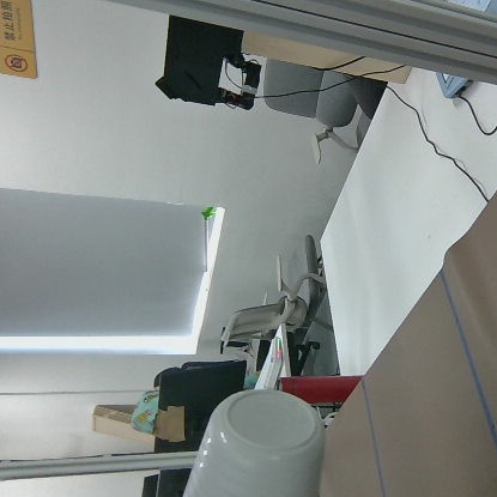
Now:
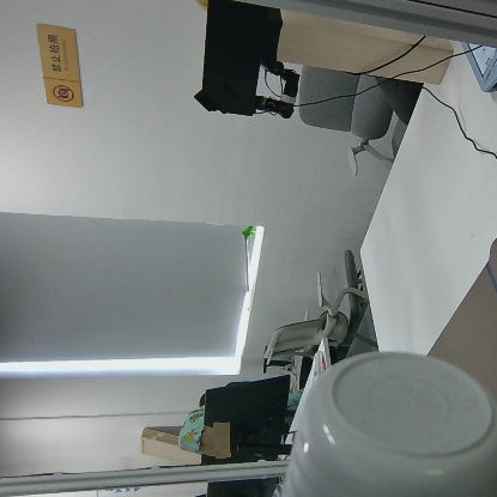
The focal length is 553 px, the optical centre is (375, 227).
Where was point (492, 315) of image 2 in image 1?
[444, 320]
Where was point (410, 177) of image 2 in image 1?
[372, 173]
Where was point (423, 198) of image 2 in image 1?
[384, 195]
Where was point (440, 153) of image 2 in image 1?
[401, 153]
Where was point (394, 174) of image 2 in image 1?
[356, 168]
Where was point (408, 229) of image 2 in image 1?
[369, 224]
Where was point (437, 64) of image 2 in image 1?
[402, 64]
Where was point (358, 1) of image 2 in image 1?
[321, 29]
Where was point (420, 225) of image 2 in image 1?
[380, 222]
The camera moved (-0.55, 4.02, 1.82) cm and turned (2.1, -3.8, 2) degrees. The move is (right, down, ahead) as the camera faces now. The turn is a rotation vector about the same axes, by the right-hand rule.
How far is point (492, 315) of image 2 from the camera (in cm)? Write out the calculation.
Match in image 1: (444, 320)
Lens distortion: small
Corrected for the turn = (444, 320) rotated by (-2.1, 3.8, -2) degrees = (486, 339)
Shift in y = 339 - 315 = 24 px
Pixels from centre = 339 - 227 = 112 px
Depth = (focal length × move down - pixels from centre × move ahead) / shift = (553 × 4.02 - 112 × 1.82) / 24 = (2223.06 - 203.84) / 24 = 2019.22 / 24 = 84.1 cm
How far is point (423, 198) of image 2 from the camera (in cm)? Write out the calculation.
Match in image 1: (384, 195)
Lens distortion: small
Corrected for the turn = (384, 195) rotated by (-2.1, 3.8, -2) degrees = (420, 214)
Shift in y = 214 - 198 = 16 px
Pixels from centre = 214 - 227 = -13 px
Depth = (focal length × move down - pixels from centre × move ahead) / shift = (553 × 4.02 - (-13) × 1.82) / 16 = (2223.06 - (-23.66)) / 16 = 2246.72 / 16 = 140.4 cm
